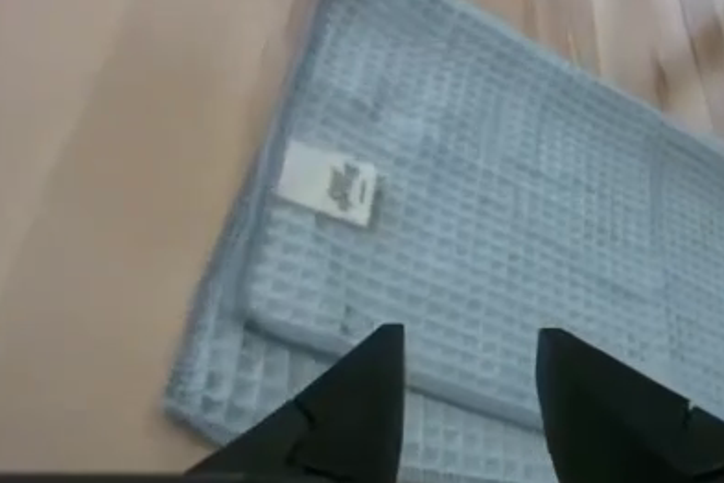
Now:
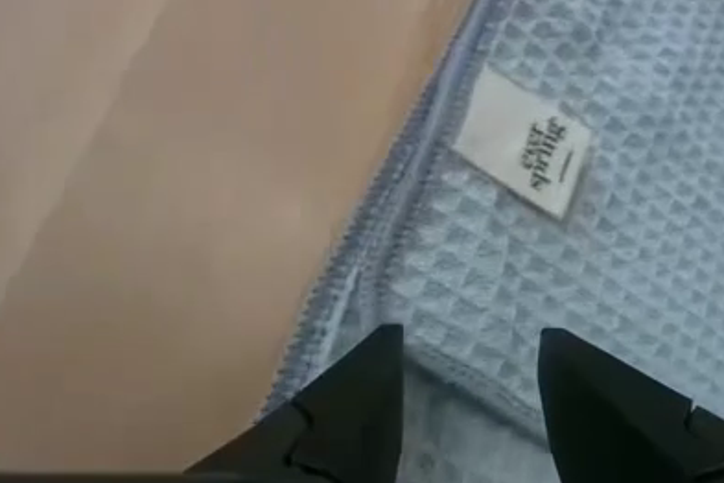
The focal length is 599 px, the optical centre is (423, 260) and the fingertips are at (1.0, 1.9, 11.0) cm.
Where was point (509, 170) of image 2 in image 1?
[321, 201]
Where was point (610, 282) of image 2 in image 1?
[419, 263]
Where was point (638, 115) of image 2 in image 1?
[418, 151]
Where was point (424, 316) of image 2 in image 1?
[275, 303]
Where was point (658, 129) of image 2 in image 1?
[436, 158]
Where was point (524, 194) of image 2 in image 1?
[335, 215]
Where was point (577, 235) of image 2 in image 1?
[386, 236]
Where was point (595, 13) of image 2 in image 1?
[370, 90]
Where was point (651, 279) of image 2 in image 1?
[453, 256]
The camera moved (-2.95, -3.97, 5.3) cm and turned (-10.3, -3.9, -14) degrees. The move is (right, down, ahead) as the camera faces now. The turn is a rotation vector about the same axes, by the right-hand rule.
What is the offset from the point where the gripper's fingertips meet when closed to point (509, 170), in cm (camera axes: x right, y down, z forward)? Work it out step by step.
Same point in image 1: (321, 201)
Lens distortion: small
Without the rotation = (321, 201) rotated by (10.3, 3.9, 14) degrees = (390, 72)
Shift in x = 390 - 509 = -119 px
Pixels from centre = 390 - 423 = -33 px
Depth = (focal length · move right - pixels from centre · move ahead) / shift = (599 · (-2.95) - (-33) · 5.3) / (-119) = (-1767.05 - (-174.9)) / (-119) = -1592.15 / (-119) = 13.4 cm
Right of the camera = (x - centre x) · depth / focal length = (509 - 423) · 13.4 / 599 = 1.9 cm
Down from the camera = (y - centre y) · depth / focal length = (170 - 260) · 13.4 / 599 = -2.0 cm
From the fingertips = (right, down, depth) - fingertips = (1.9, -2.0, 13.4) - (1.0, 1.9, 11.0) = (0.9, -3.9, 2.4) cm
Between the fingers? no
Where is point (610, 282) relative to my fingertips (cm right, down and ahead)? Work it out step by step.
Same point in image 1: (419, 263)
Lens distortion: small
Without the rotation = (419, 263) rotated by (10.3, 3.9, 14) degrees = (472, 159)
Shift in x = 472 - 610 = -138 px
Pixels from centre = 472 - 423 = 49 px
Depth = (focal length · move right - pixels from centre · move ahead) / shift = (599 · (-2.95) - 49 · 5.3) / (-138) = (-1767.05 - 259.7) / (-138) = -2026.75 / (-138) = 14.7 cm
Right of the camera = (x - centre x) · depth / focal length = (610 - 423) · 14.7 / 599 = 4.6 cm
Down from the camera = (y - centre y) · depth / focal length = (282 - 260) · 14.7 / 599 = 0.5 cm
From the fingertips = (right, down, depth) - fingertips = (4.6, 0.5, 14.7) - (1.0, 1.9, 11.0) = (3.6, -1.4, 3.7) cm
Between the fingers? no
